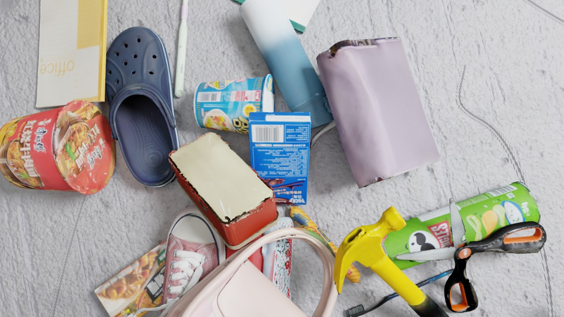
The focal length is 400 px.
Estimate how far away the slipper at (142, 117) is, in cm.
61.4
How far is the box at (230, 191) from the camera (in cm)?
56.6
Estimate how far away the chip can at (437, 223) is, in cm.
60.7
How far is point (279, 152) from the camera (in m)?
0.579
